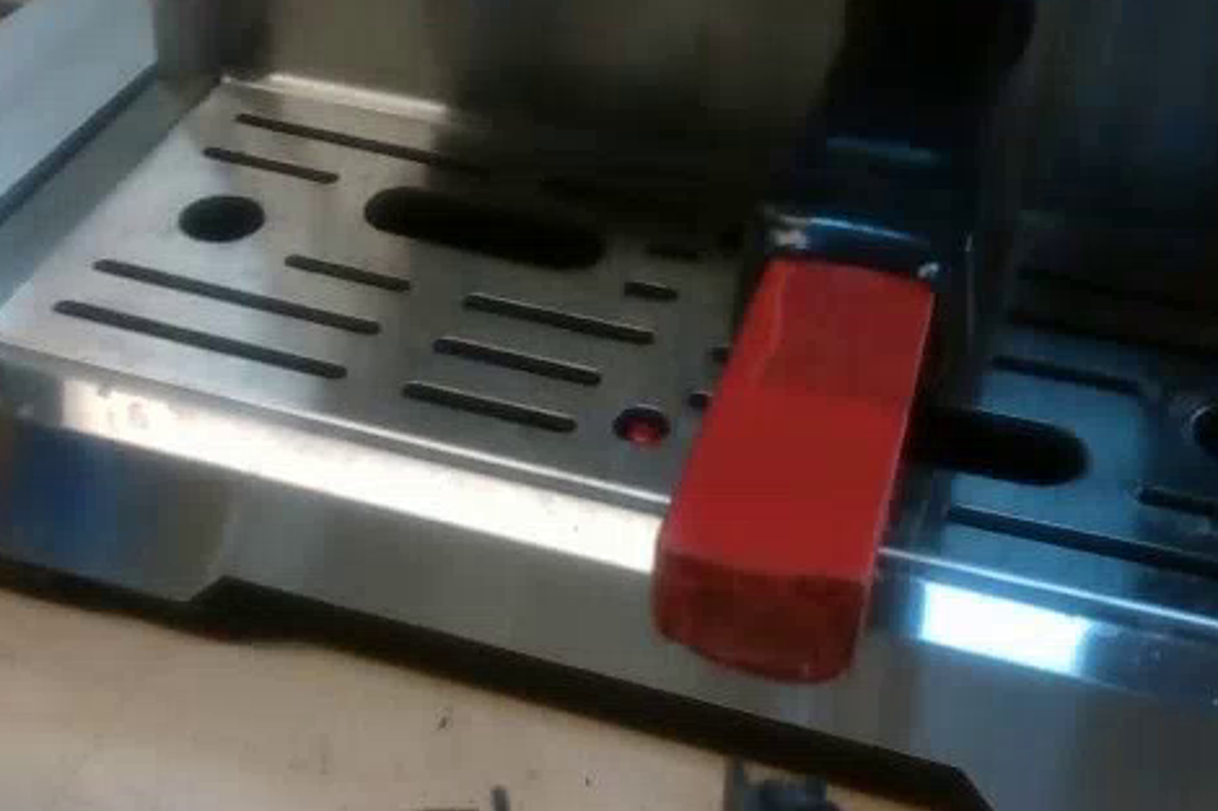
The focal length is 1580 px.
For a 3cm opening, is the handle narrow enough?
yes
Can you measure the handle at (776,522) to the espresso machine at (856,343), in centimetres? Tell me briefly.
roughly 2.9cm
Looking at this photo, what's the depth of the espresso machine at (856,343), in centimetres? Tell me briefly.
17.1cm.
